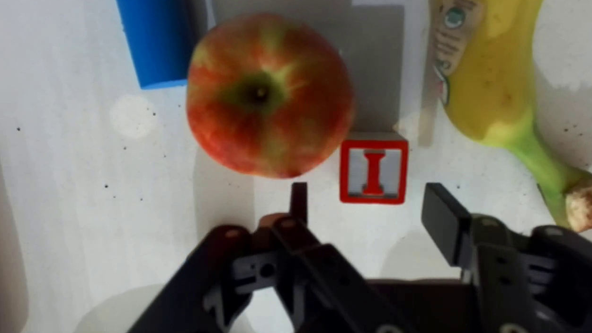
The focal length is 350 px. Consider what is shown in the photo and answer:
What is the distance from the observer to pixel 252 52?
0.412ft

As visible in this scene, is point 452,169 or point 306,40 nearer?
point 306,40

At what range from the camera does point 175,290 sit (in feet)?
0.30

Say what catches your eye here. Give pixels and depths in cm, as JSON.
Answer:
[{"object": "blue cylinder", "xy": [154, 40], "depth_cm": 15.6}, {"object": "red-yellow apple", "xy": [270, 97], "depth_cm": 13.0}, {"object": "small block", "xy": [372, 173], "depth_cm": 15.0}, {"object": "yellow banana", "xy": [493, 83], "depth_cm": 13.8}]

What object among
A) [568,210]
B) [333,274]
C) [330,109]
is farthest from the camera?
[568,210]

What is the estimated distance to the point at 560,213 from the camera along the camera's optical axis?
16.1 cm

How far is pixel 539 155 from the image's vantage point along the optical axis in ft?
0.50

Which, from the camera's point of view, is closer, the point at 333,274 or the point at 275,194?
the point at 333,274

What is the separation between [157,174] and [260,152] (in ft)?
0.31

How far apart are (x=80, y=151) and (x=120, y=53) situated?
0.202 feet

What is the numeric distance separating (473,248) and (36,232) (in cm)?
24.3

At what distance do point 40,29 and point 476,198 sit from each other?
0.25 metres

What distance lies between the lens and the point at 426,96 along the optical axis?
172 millimetres

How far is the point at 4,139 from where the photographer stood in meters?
0.21

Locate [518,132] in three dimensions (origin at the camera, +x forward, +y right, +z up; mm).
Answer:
(146, 94, 14)

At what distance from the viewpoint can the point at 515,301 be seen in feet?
0.25

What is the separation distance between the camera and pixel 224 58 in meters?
0.13

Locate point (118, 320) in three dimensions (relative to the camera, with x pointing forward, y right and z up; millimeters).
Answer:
(226, -114, -99)
